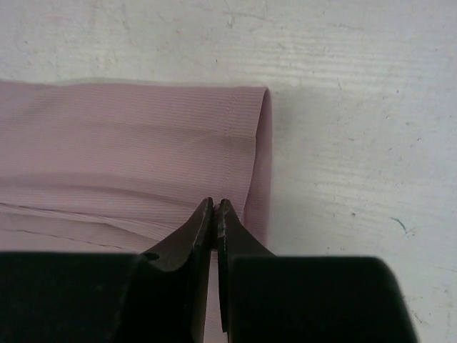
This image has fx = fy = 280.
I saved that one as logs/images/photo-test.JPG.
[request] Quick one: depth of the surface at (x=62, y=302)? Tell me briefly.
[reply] About 1.2 inches from the camera.
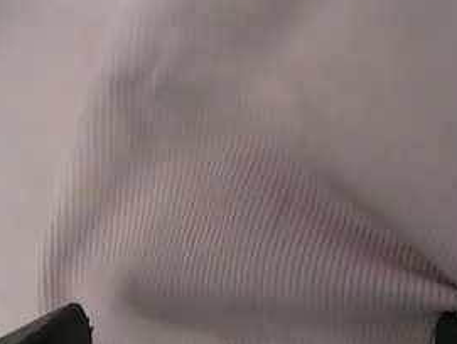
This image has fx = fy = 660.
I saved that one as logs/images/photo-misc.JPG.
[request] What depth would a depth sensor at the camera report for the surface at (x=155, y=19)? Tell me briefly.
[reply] Maybe 5.7 inches.
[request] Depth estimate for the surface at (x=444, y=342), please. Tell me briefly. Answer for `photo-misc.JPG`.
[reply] Estimated at 5.5 inches.
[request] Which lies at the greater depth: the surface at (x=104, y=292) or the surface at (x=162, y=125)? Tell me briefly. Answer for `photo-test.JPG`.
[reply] The surface at (x=162, y=125), I'd say.
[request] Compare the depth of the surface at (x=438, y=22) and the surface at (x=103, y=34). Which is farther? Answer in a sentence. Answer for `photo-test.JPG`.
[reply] That's the surface at (x=103, y=34).
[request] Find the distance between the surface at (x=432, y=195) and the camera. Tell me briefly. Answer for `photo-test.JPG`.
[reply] Approximately 6.1 inches.
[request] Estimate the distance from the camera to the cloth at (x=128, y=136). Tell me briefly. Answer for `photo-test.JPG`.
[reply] About 7.3 inches from the camera.
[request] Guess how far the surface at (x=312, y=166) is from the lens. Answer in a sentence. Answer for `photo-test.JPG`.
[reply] Its depth is about 6.5 inches.
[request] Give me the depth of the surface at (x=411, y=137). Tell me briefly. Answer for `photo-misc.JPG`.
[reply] About 5.3 inches from the camera.
